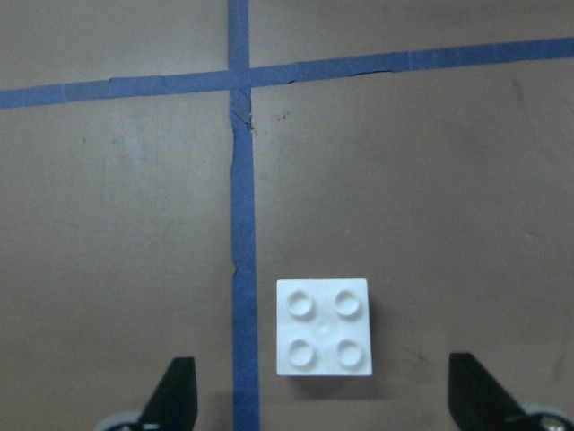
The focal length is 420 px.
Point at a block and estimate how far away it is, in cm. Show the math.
Position in the image: (324, 331)
Endpoints: (324, 279), (324, 374)
Size in pixels = 374 - 279 = 95 px
True size ≈ 3.1 cm
Distance = focal length * true size / size in pixels = 420 * 3.1 / 95 = 13.7 cm
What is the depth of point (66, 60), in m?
0.202
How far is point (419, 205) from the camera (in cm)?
16.9
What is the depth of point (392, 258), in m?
0.164
